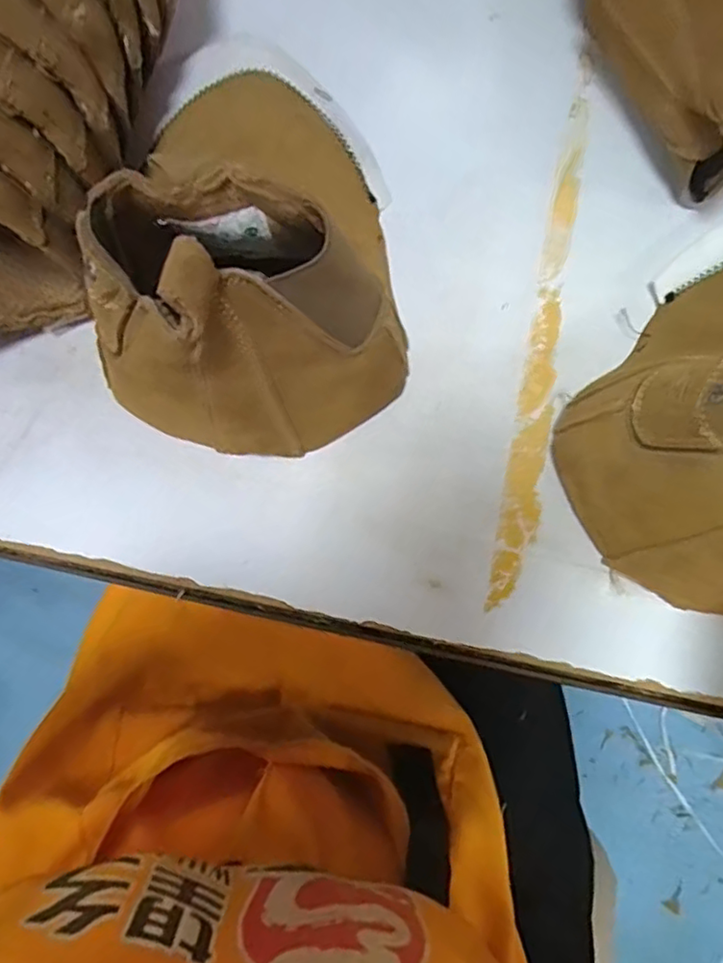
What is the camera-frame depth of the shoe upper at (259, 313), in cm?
30.4
